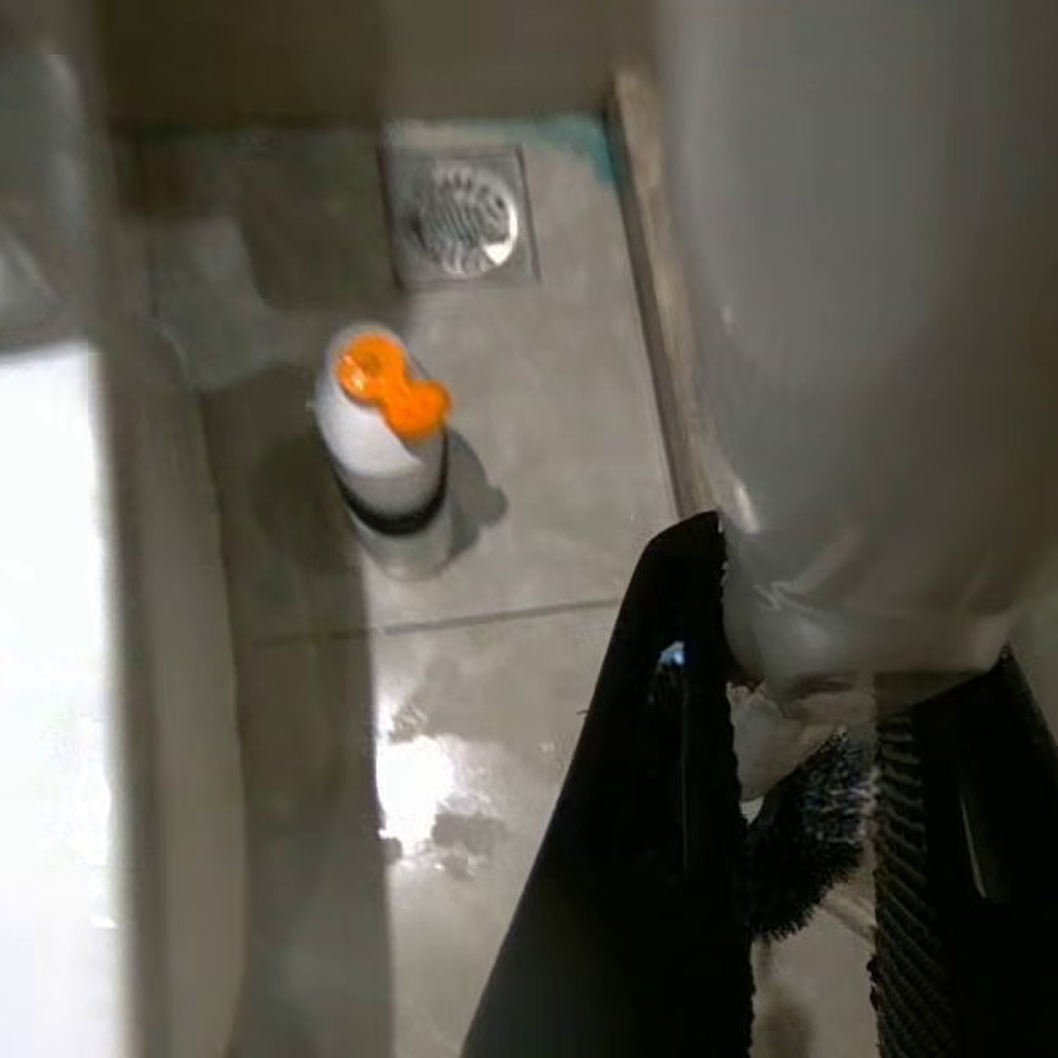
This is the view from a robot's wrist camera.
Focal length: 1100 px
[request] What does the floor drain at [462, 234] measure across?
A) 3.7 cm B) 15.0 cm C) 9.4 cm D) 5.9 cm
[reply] C
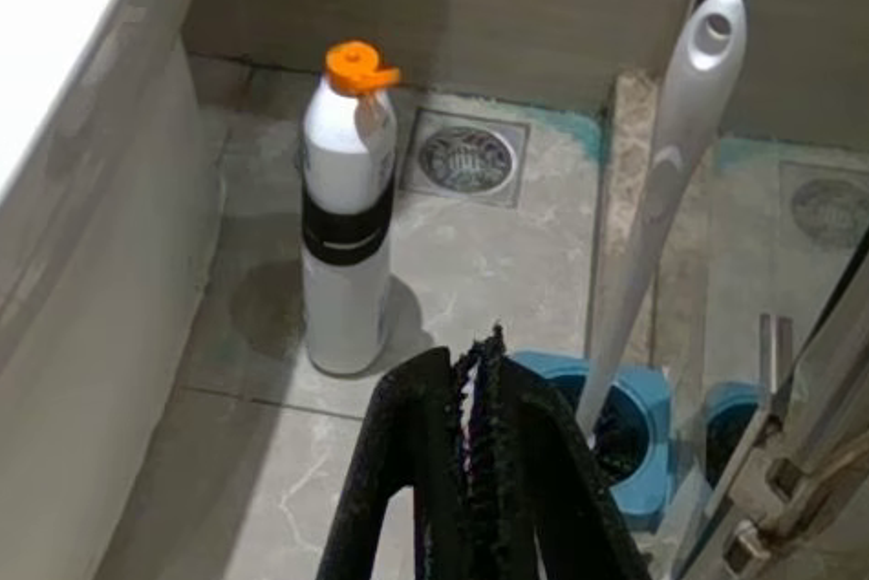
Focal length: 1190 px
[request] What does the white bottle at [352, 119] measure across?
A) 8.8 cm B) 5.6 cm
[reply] B
